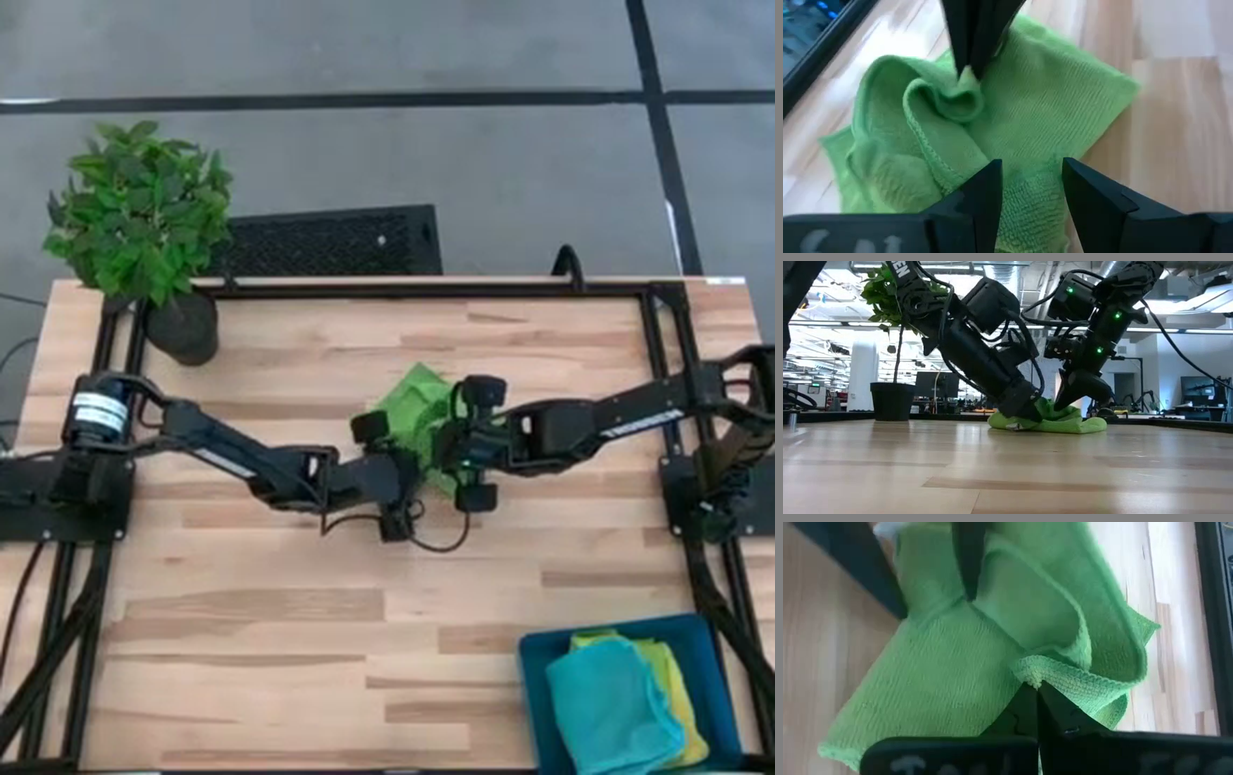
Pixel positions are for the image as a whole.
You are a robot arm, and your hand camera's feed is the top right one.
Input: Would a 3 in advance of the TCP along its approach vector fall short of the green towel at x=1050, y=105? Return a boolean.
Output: false
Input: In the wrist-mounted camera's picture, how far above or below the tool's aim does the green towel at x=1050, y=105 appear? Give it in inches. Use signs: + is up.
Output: 0.9
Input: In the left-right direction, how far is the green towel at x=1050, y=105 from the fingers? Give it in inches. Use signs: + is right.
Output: 0.5
